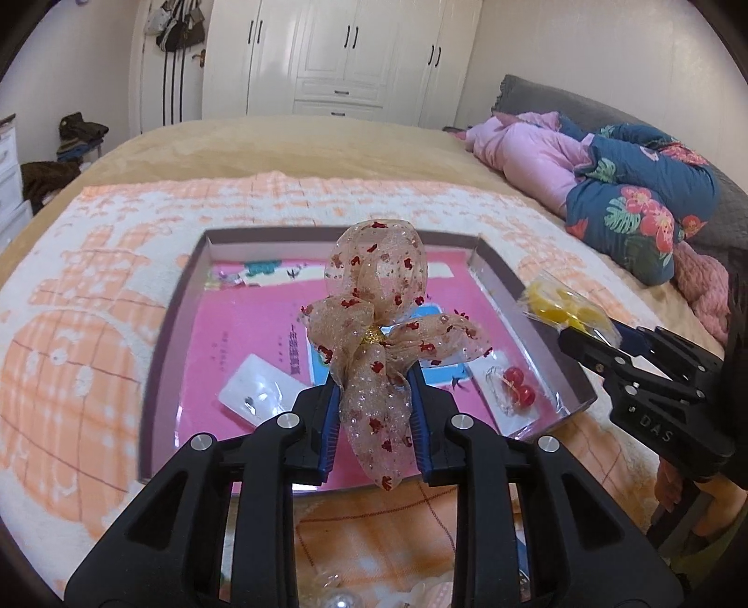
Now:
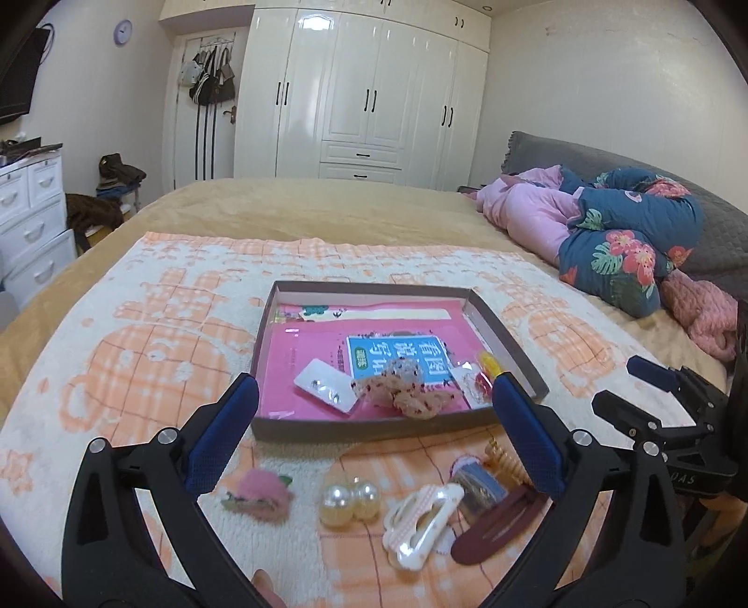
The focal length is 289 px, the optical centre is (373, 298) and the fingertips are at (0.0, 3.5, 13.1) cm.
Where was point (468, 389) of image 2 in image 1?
[492, 393]
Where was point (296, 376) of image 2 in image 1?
[224, 386]
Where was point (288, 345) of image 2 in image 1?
[219, 326]
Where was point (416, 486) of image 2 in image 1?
[418, 564]
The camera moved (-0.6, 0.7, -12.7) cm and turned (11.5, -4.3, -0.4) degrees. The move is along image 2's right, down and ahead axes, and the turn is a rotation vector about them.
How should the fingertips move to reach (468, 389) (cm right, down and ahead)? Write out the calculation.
Match in image 1: (492, 393)
Lens distortion: large, but it has little effect on this depth
Without the rotation = (492, 393) rotated by (-11.5, 4.3, 0.4) degrees = (530, 469)
Parallax in y = 469 - 389 = 80 px
Pixels from centre = 469 - 298 = 171 px
Depth = (focal length · move down - pixels from centre · move ahead) / parallax = (289 · 0.7 - 171 · (-12.7)) / 80 = (202.3 - (-2171.7)) / 80 = 2374 / 80 = 29.7 cm
Right of the camera ≈ 10.5 cm
Down from the camera ≈ 10.1 cm
From the fingertips = (right, down, depth) - fingertips = (10.5, 10.1, 29.7) - (0.0, 3.5, 13.1) = (10.5, 6.6, 16.6) cm
Between the fingers? no
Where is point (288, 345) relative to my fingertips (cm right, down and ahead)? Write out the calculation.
Match in image 1: (219, 326)
Lens distortion: too large to triangulate
Estimated depth ≈ 32.9 cm
Right of the camera ≈ -10.1 cm
Down from the camera ≈ 5.6 cm
From the fingertips = (right, down, depth) - fingertips = (-10.1, 5.6, 32.9) - (0.0, 3.5, 13.1) = (-10.1, 2.1, 19.8) cm
Between the fingers? no
